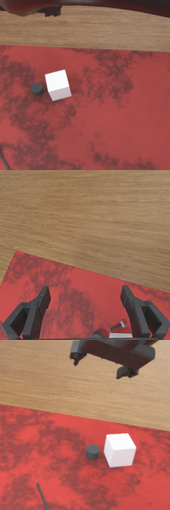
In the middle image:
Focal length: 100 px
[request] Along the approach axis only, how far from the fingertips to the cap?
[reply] 2.9 cm
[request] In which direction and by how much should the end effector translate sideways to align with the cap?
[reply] 3.1 cm to the right
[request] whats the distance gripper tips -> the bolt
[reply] 18.8 cm
